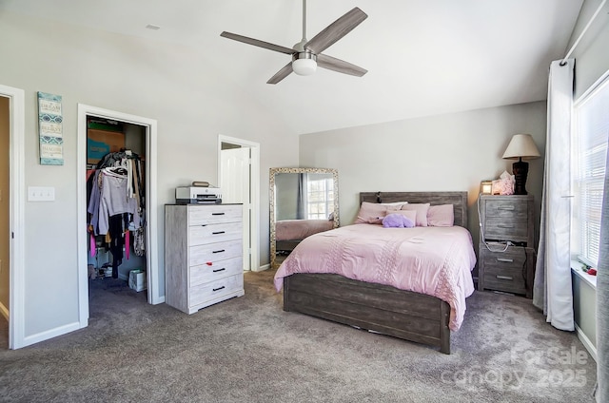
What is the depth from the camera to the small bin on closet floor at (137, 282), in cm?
378.9
